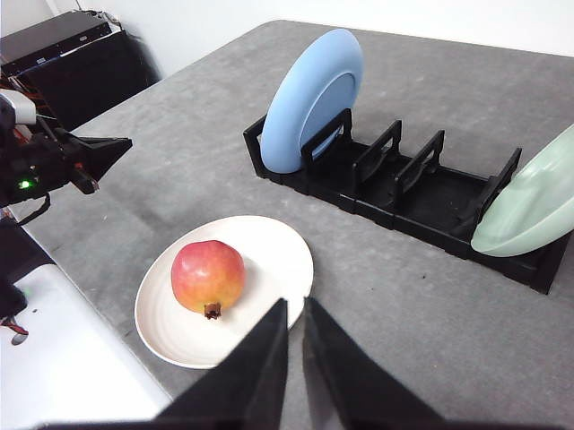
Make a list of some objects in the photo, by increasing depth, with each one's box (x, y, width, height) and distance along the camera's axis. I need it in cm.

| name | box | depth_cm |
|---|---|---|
| light green plate | [471, 125, 103, 132] | 41.7 |
| blue plate | [260, 29, 103, 145] | 46.2 |
| white plate | [135, 216, 178, 152] | 47.4 |
| black dish rack | [244, 109, 326, 185] | 50.4 |

